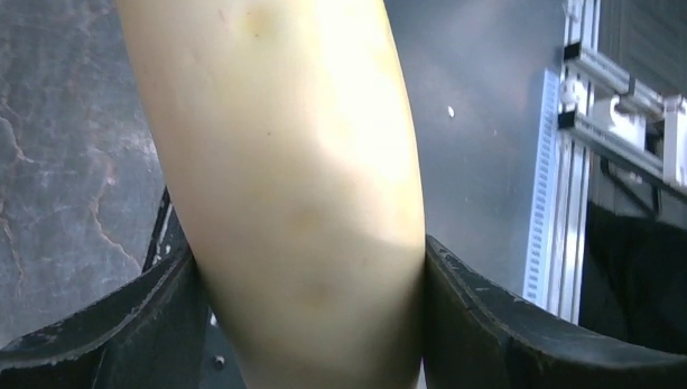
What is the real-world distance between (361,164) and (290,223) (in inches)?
0.78

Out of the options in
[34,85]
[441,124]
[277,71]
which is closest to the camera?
[277,71]

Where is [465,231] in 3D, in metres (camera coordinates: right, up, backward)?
(0.147, -0.044, -0.597)

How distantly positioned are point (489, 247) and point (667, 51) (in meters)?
2.95

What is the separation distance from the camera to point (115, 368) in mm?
66

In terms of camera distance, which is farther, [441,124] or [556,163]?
[556,163]

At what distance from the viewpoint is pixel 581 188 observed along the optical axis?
740 mm

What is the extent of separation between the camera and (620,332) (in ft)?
2.84

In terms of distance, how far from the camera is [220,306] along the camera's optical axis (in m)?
0.12

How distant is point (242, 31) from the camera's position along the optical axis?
98 millimetres

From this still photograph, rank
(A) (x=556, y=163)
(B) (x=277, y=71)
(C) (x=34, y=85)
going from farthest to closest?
(A) (x=556, y=163), (C) (x=34, y=85), (B) (x=277, y=71)

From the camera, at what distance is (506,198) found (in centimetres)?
64.3

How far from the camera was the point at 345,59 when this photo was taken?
10.2 cm

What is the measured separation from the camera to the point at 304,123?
100 millimetres

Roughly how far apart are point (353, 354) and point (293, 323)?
1.6 cm

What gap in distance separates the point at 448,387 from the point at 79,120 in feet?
1.22

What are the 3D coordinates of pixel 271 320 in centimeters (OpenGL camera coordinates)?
(-1.7, -2.9, -11.3)

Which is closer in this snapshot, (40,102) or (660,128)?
(40,102)

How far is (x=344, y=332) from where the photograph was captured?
112 mm

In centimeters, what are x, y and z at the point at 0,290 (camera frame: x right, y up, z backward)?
(-24.8, -7.0, -33.7)

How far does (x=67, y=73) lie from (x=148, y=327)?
36.6cm

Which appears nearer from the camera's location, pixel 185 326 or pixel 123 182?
pixel 185 326
